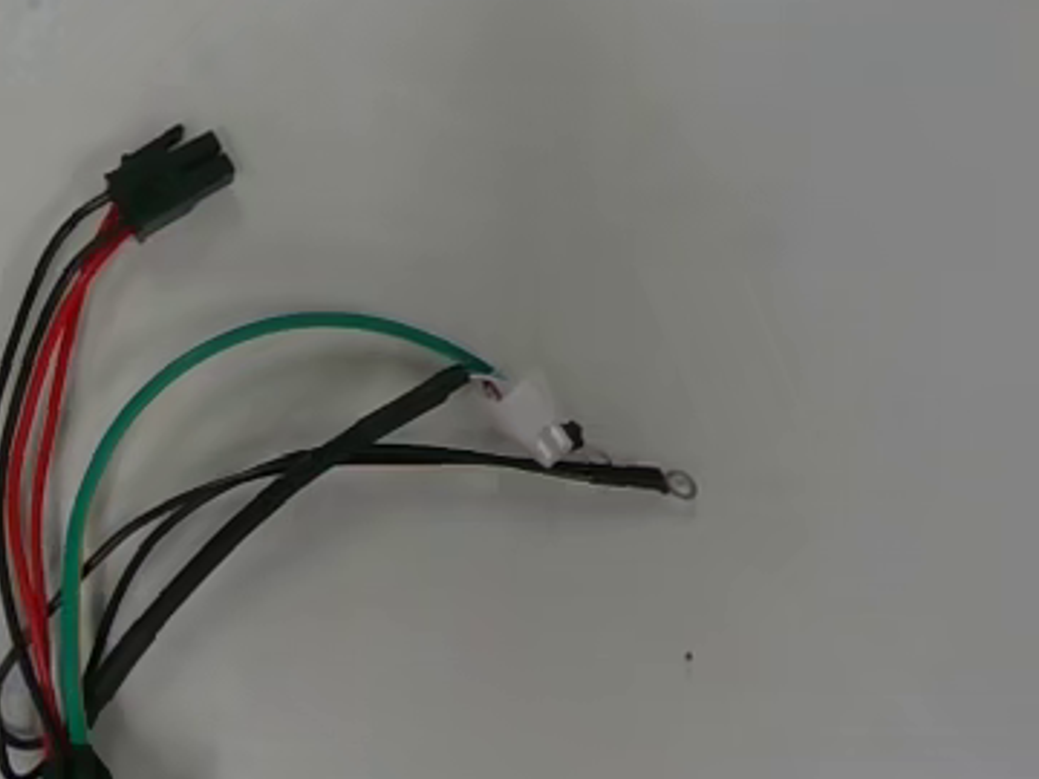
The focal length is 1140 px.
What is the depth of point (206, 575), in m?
0.233
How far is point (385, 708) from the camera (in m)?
0.240
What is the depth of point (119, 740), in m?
0.231
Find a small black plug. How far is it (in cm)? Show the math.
Location: (165, 177)
Edges: (116, 208), (219, 145)
Size in pixels = √((219 - 116)² + (208 - 145)²) = 121 px
Real size ≈ 2.5 cm
Distance = focal length × real size / size in pixels = 1140 × 2.5 / 121 = 23.6 cm
